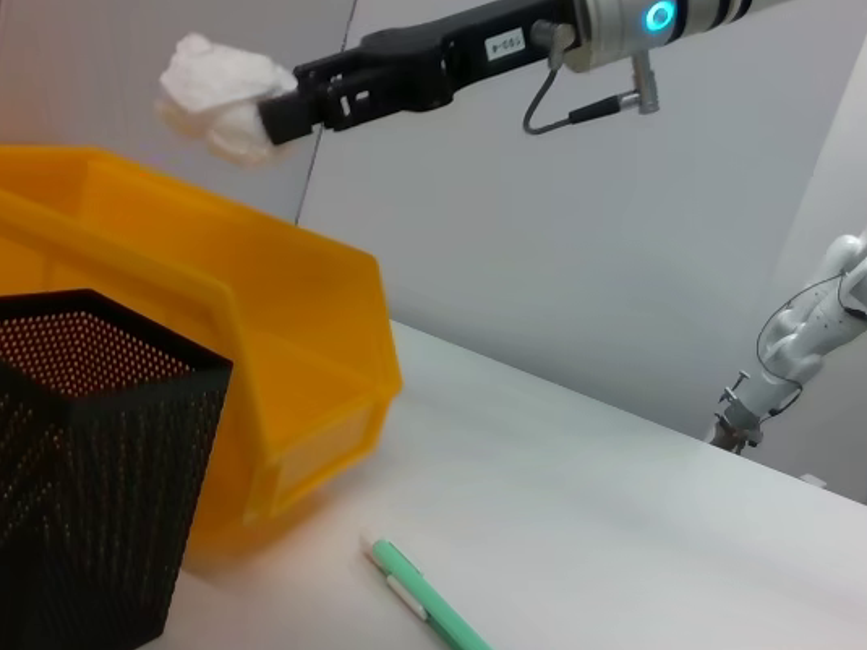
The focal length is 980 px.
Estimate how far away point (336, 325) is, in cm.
51.7
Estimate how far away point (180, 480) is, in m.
0.33
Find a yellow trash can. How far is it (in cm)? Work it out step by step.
Location: (256, 307)
Edge pixels: (25, 146), (338, 472)
Size in pixels = sqrt((338 - 25)^2 + (472 - 146)^2) = 452 px
Physical size: about 23.5 cm
Distance = focal length * physical size / size in pixels = 980 * 23.5 / 452 = 51.0 cm
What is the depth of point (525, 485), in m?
0.61
